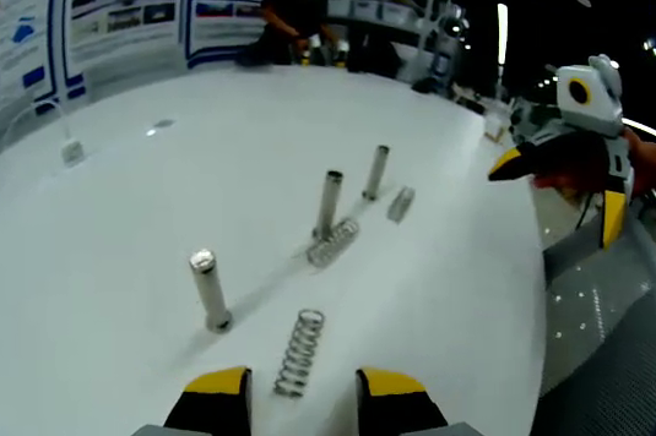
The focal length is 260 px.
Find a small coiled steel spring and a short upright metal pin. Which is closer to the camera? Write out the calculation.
Small coiled steel spring: at (298, 354), depth ≈ 13.9 cm
Short upright metal pin: at (211, 293), depth ≈ 11.5 cm
Compare the depths: 11.5 < 13.9
Closer: short upright metal pin
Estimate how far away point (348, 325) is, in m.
0.155
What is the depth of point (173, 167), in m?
0.267
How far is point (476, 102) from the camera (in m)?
3.729
